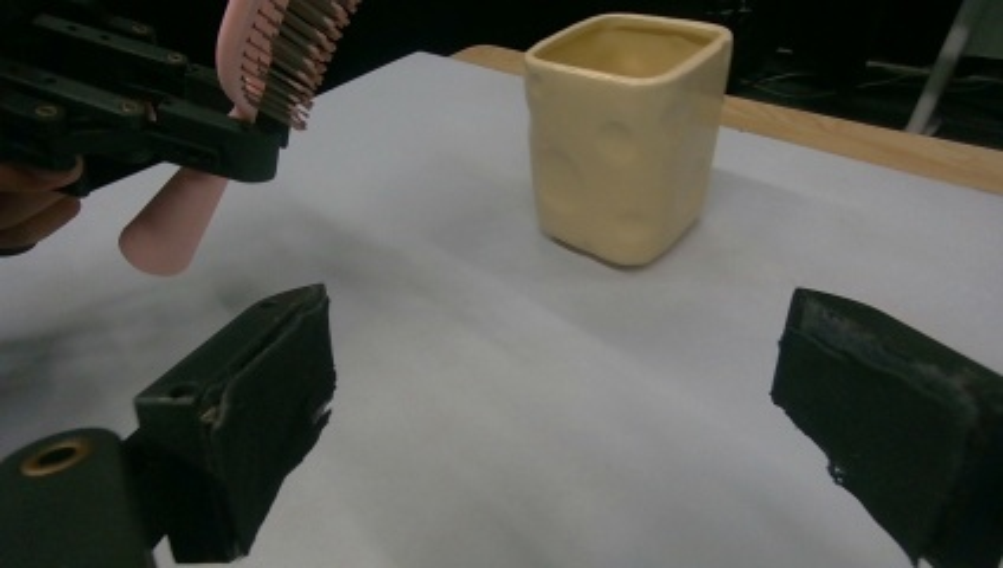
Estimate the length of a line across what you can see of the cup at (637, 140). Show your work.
Actual span ≈ 9.8 cm
Endpoints: (530, 125), (713, 151)
Span in the image = √((713 − 530)² + (151 − 125)²) = 185 px
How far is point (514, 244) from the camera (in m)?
0.322
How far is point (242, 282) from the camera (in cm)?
32.8
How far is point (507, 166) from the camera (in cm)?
39.3
